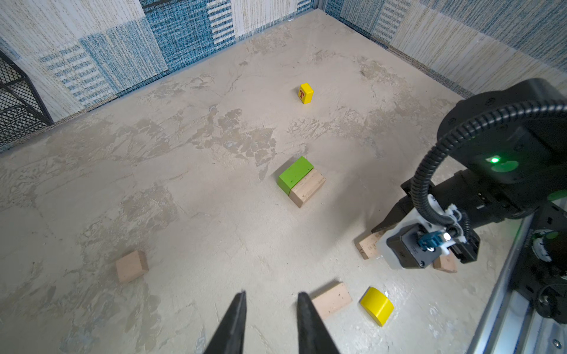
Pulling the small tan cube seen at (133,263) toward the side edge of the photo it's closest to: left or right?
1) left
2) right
1
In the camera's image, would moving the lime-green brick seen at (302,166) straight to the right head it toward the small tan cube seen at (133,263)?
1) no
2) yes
1
